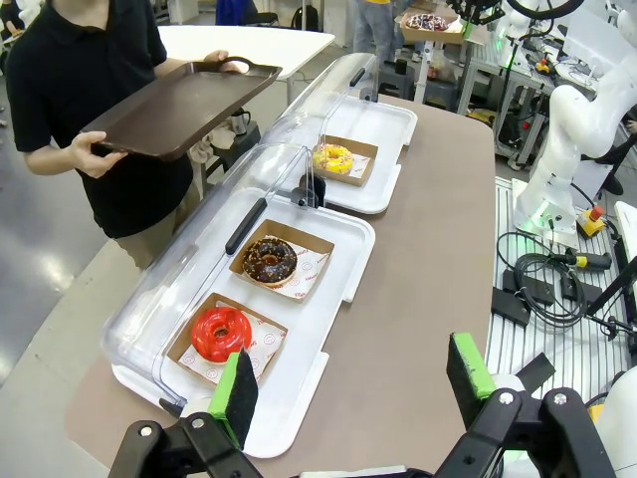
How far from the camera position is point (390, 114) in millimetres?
979

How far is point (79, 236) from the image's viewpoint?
1.778m

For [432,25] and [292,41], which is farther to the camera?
[292,41]

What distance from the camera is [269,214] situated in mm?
696

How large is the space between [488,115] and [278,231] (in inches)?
103.37

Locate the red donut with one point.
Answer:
(220, 334)

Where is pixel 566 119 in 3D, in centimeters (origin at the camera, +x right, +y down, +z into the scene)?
(62.7, -31.1, 71.6)

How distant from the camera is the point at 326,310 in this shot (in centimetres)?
57.3

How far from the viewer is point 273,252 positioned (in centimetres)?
62.2

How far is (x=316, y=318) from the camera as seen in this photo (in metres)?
0.564

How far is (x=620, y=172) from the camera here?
2.592 m

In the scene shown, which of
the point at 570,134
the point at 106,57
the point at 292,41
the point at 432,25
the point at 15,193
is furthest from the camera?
the point at 15,193

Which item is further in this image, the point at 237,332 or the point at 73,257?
the point at 73,257

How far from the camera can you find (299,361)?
0.514 metres

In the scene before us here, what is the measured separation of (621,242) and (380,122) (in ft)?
2.944

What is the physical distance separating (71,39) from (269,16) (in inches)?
143.28

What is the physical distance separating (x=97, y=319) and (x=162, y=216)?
3.085 feet

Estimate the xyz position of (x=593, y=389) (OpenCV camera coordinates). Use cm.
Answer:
(65.2, 34.4, 62.0)
